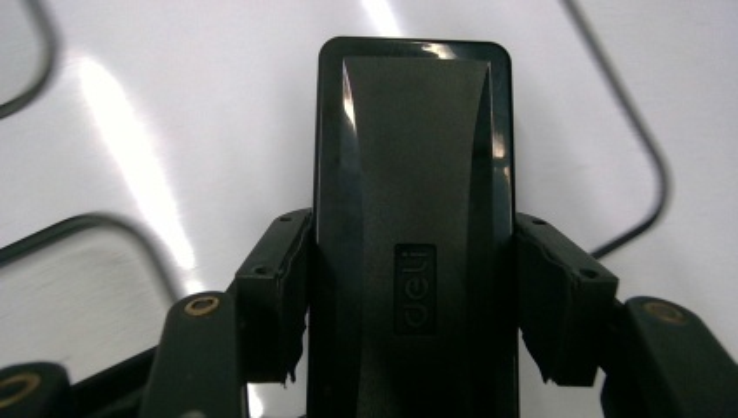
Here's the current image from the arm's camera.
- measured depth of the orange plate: orange plate not found
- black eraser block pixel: <415, 192>
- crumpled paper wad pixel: not in this picture
